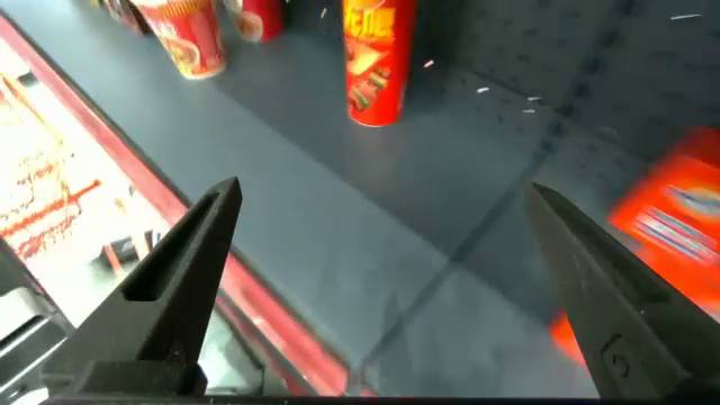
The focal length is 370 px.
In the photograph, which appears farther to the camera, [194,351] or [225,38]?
[225,38]

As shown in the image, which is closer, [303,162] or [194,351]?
[194,351]

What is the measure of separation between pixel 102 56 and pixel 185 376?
1.940ft

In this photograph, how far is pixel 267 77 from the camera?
18.01 inches

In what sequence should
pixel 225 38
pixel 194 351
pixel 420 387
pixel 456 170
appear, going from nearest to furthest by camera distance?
1. pixel 194 351
2. pixel 420 387
3. pixel 456 170
4. pixel 225 38

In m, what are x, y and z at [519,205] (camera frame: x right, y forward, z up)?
(0.147, 0.333, -0.003)

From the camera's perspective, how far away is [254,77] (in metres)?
0.46

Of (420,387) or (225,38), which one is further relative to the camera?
(225,38)

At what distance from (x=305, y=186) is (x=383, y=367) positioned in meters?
0.18

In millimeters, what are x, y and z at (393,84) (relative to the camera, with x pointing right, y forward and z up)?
(35, 362, 116)

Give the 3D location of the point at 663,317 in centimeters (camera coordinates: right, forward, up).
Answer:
(6.0, 7.1, -2.3)

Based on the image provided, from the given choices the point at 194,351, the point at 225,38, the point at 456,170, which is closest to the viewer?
the point at 194,351

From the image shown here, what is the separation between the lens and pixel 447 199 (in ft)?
1.11

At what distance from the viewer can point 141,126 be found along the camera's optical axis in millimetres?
419

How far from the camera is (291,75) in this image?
0.46 metres

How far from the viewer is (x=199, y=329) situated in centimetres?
9.1

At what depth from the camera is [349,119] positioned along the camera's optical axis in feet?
1.34

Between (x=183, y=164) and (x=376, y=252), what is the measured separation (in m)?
0.23

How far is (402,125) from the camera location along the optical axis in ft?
1.30

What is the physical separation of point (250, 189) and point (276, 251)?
0.253ft

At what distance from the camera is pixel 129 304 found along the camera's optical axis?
0.07 metres

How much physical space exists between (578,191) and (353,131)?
8.93 inches

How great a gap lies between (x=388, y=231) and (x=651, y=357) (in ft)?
0.84
